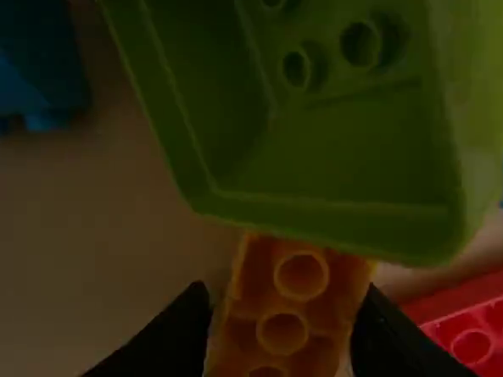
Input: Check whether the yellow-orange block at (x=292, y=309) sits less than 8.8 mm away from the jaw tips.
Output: no
